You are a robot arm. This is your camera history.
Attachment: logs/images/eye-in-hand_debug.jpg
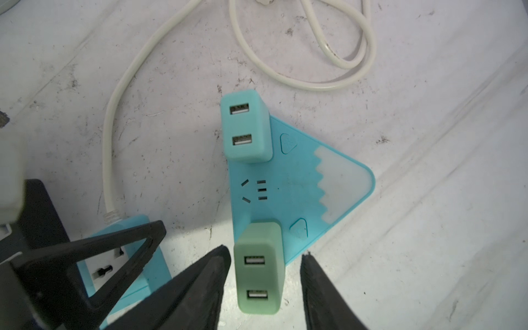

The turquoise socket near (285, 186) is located 0.068 m from the end effector's fingertips.
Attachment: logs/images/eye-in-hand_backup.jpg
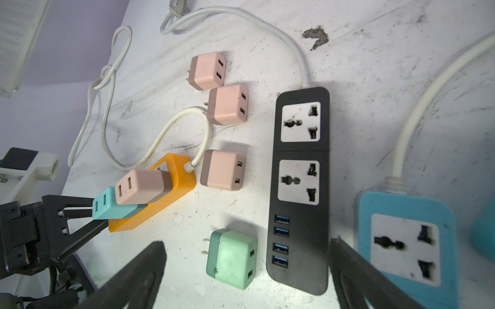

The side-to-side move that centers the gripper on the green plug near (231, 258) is 0.011 m to the left.
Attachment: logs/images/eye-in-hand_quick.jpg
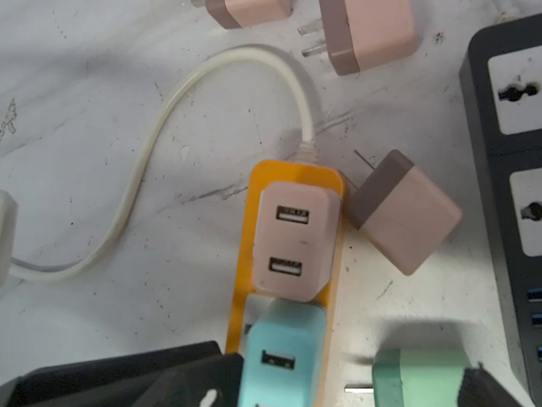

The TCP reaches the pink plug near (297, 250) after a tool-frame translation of 0.007 m to the left, 0.007 m up and 0.047 m forward.
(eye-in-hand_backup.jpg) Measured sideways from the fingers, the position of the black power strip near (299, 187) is 0.049 m to the right.
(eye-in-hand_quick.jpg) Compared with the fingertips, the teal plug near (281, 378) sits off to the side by 0.013 m to the left.
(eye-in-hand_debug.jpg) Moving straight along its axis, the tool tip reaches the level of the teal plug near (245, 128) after 0.047 m.
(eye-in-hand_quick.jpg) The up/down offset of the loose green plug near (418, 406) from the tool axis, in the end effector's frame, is 0.070 m down.
